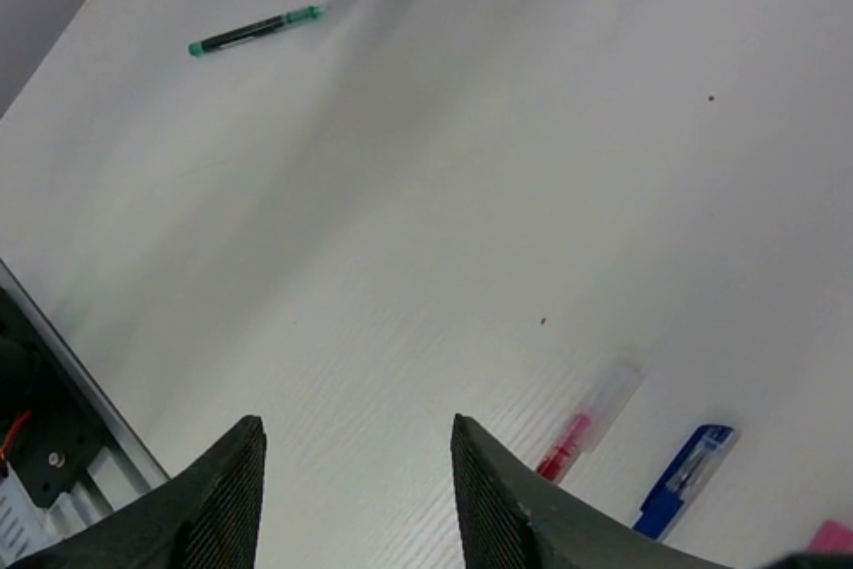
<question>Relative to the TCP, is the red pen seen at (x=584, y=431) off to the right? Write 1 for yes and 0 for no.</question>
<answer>1</answer>
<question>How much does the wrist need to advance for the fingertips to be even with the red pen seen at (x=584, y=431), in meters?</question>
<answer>~0.090 m.</answer>
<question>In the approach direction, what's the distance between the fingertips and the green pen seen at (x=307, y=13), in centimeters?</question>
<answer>~40.2 cm.</answer>
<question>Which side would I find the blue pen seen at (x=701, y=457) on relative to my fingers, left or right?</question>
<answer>Right.</answer>
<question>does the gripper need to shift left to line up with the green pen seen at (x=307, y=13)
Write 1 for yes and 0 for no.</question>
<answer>1</answer>
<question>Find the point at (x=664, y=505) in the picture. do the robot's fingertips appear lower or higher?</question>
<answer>Higher.</answer>
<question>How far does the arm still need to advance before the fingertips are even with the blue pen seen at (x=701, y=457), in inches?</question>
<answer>~2.6 in.</answer>
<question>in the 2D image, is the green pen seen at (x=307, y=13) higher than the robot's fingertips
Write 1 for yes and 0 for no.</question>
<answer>1.</answer>
